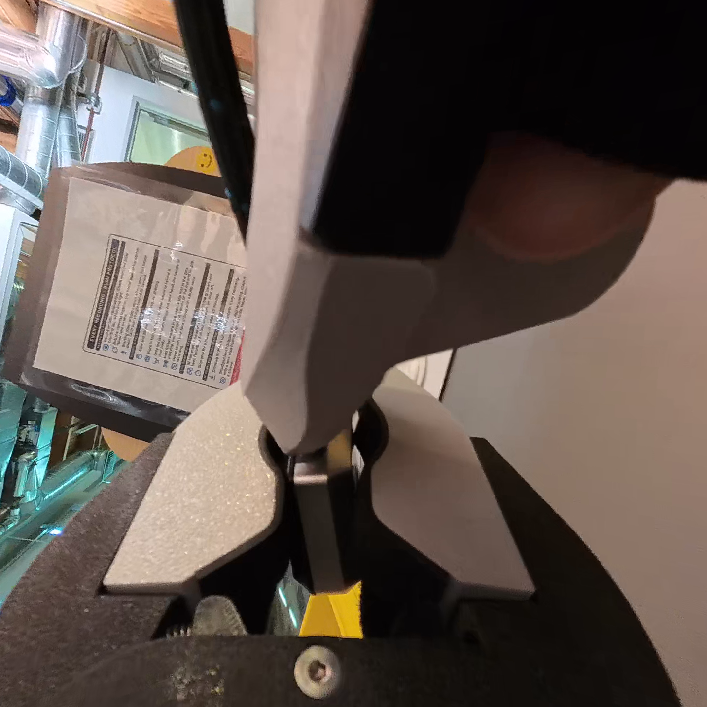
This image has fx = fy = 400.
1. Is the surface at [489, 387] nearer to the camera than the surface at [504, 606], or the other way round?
surface at [504, 606]
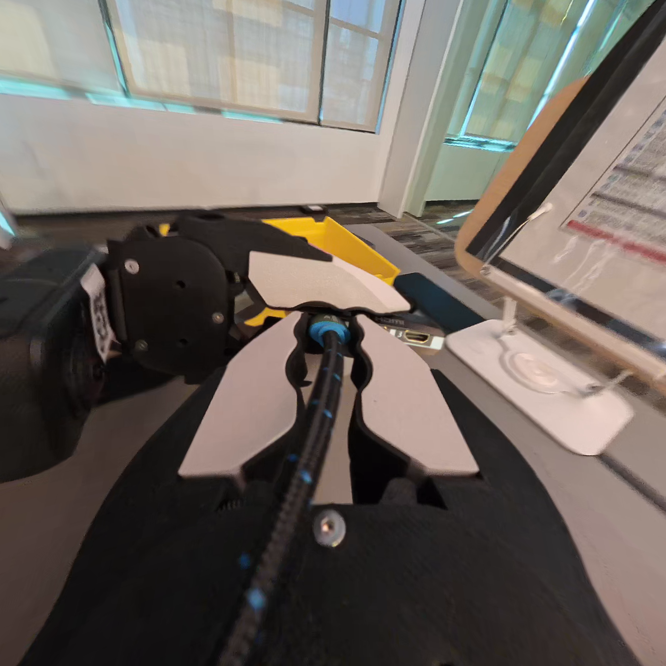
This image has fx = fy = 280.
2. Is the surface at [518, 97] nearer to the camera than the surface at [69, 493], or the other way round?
surface at [69, 493]
